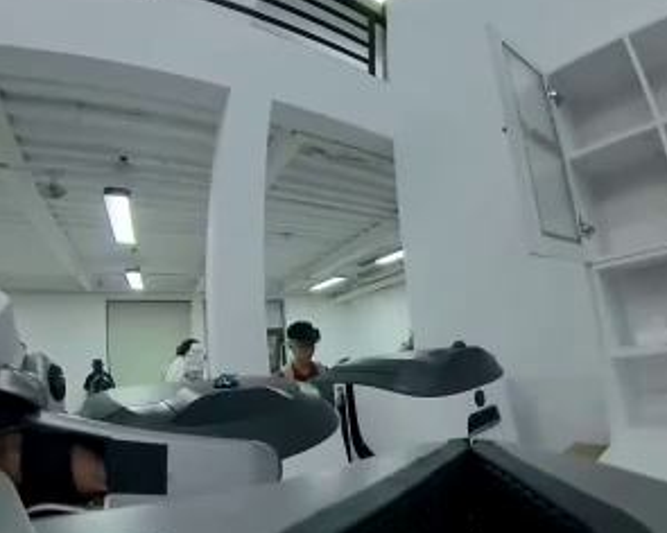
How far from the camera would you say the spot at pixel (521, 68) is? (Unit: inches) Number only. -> 34
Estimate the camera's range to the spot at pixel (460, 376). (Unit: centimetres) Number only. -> 107
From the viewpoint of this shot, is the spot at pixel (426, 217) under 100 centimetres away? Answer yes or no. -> No
